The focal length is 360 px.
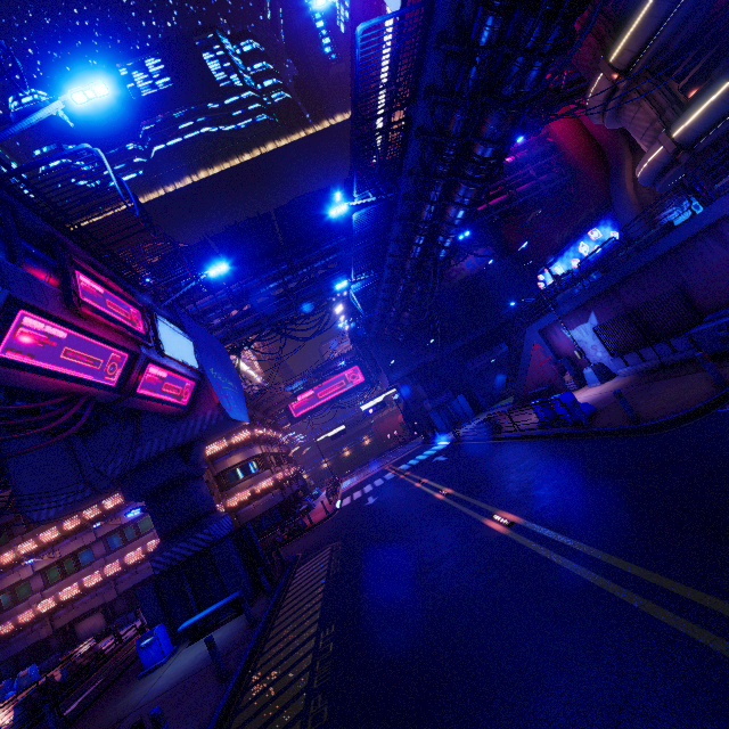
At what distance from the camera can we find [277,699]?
7492 millimetres

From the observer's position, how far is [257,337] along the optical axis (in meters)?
27.1

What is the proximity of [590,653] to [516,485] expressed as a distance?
25.2 ft

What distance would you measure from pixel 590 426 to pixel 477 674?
412 inches

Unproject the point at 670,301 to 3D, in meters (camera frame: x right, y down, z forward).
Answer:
(12.45, -2.57, 14.84)

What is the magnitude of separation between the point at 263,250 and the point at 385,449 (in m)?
52.3

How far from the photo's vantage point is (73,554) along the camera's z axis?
29375 mm

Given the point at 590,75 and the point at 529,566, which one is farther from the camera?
the point at 590,75

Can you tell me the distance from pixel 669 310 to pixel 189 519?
876 inches

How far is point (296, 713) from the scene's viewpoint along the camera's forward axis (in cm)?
671

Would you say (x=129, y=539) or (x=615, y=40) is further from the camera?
(x=129, y=539)

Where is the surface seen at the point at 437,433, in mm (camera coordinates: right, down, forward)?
(7042, 6605, 34938)

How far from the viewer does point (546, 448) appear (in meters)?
14.3

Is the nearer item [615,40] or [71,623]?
[615,40]

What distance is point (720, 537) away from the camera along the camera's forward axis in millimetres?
5340

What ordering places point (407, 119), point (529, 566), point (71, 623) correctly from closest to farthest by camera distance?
point (529, 566)
point (407, 119)
point (71, 623)

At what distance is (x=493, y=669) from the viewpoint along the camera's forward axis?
17.2ft

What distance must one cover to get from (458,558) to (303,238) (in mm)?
24317

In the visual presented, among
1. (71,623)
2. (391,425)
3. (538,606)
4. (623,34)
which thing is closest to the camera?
(538,606)

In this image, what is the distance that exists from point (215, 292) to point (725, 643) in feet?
96.6

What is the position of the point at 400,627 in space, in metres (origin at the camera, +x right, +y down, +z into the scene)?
(0.75, 5.50, 7.63)

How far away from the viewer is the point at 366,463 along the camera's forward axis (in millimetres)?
63281

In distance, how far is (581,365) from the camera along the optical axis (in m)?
21.4
